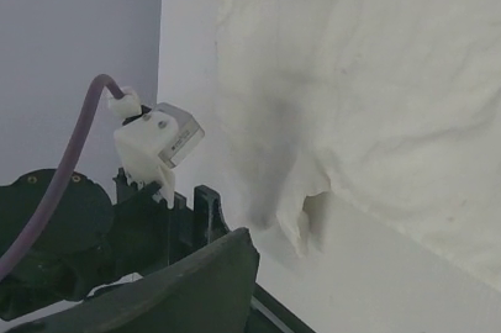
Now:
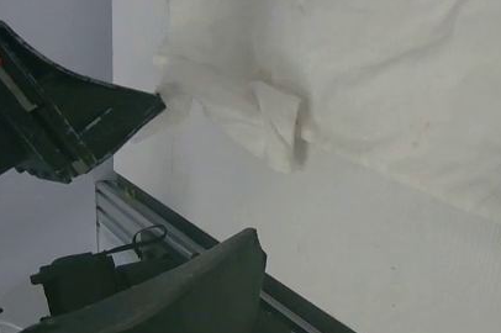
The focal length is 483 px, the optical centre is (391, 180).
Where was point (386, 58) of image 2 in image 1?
[426, 133]
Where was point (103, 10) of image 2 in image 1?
[149, 42]
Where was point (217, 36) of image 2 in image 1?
[260, 86]
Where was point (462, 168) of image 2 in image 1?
[496, 249]
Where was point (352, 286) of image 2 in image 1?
out of view
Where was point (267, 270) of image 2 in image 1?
[298, 315]
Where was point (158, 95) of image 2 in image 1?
moved
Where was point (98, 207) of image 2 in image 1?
hidden
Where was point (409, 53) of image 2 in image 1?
[448, 132]
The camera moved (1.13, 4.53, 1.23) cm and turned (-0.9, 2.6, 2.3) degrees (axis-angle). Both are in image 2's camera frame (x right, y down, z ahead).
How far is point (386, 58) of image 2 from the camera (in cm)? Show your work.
Match in image 1: (426, 133)
Lens distortion: small
Corrected for the turn = (426, 133) rotated by (0.9, -2.6, -2.3) degrees = (402, 125)
Disparity in y = 125 − 58 = 67 px
Pixels from centre = 125 − 180 = -55 px
Depth = (focal length × move down − pixels from centre × move ahead) ÷ disparity = (483 × 4.53 − (-55) × 1.23) ÷ 67 = (2187.99 − (-67.65)) ÷ 67 = 2255.64 ÷ 67 = 33.7 cm
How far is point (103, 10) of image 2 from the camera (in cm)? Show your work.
Match in image 1: (149, 42)
Lens distortion: small
Corrected for the turn = (149, 42) rotated by (0.9, -2.6, -2.3) degrees = (114, 41)
Disparity in y = 41 − 10 = 31 px
Pixels from centre = 41 − 180 = -139 px
Depth = (focal length × move down − pixels from centre × move ahead) ÷ disparity = (483 × 4.53 − (-139) × 1.23) ÷ 31 = (2187.99 − (-170.97)) ÷ 31 = 2358.96 ÷ 31 = 76.1 cm
